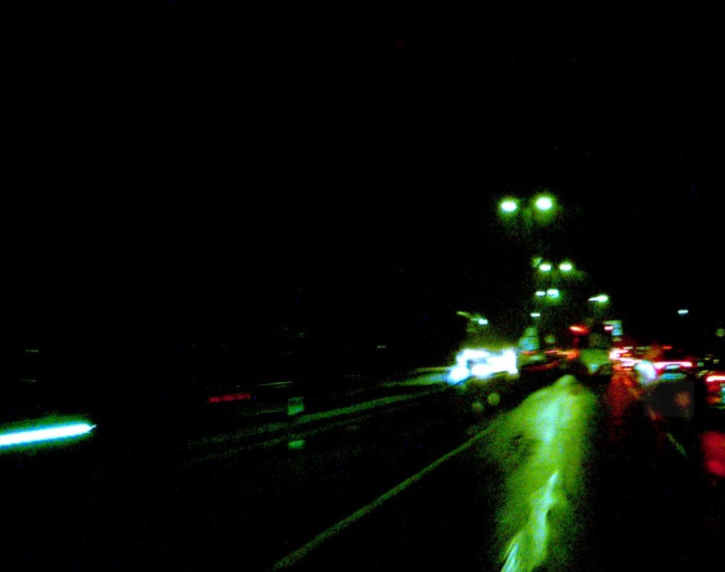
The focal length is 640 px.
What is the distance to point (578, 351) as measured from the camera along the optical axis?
111 ft

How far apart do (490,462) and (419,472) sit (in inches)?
44.3

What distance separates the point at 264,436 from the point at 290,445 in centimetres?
116

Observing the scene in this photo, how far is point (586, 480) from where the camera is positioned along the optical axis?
7.06 metres

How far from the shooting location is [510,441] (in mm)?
10436

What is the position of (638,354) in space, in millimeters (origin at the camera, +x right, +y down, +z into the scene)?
(18048, 4393, 39767)

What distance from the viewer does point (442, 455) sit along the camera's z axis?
9.20 metres

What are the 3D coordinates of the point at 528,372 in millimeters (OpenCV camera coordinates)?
(8935, 4550, 33264)

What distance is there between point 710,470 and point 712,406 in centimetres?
760

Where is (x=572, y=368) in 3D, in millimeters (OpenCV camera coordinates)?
(11530, 4422, 33802)

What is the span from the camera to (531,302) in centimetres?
3641

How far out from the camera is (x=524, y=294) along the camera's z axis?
120ft

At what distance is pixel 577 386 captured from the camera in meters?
33.5

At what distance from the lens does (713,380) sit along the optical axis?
527 inches

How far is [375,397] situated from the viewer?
11.4m
